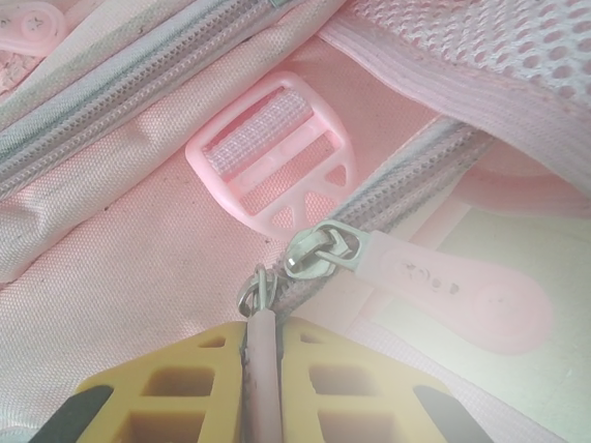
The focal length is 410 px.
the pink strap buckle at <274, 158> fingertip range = 5cm.
